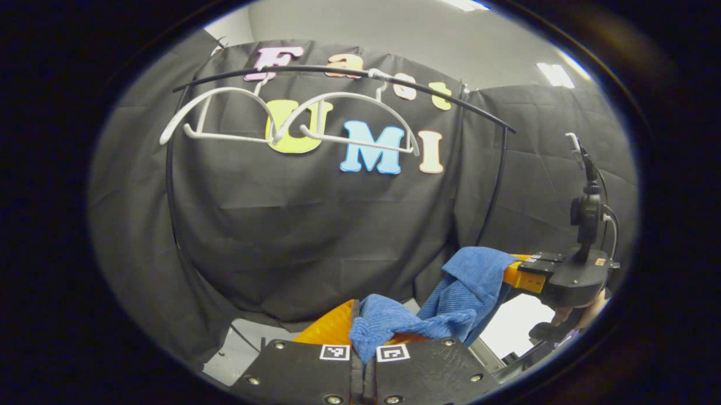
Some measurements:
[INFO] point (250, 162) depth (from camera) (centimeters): 68.4
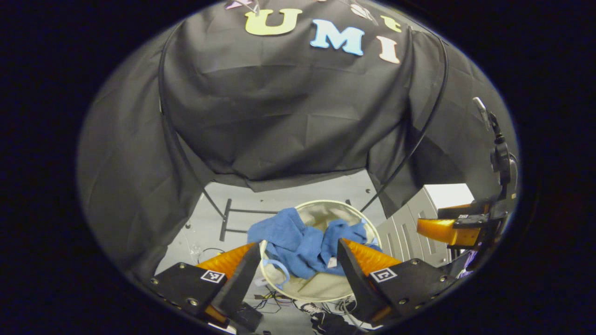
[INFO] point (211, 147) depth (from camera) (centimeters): 89.7
